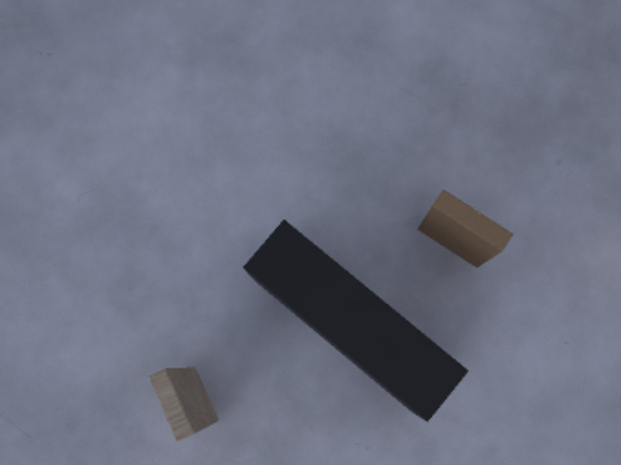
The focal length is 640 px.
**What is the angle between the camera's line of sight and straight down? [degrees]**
12

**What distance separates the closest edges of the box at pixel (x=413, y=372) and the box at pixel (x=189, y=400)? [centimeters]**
6.6

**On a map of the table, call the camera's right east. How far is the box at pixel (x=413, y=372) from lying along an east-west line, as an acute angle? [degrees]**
40

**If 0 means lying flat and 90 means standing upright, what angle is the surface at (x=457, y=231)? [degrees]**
89

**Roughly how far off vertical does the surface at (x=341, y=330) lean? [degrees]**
89

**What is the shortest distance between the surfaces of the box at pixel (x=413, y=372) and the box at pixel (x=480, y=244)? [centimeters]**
5.8

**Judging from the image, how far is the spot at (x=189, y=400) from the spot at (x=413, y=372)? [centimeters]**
12.4

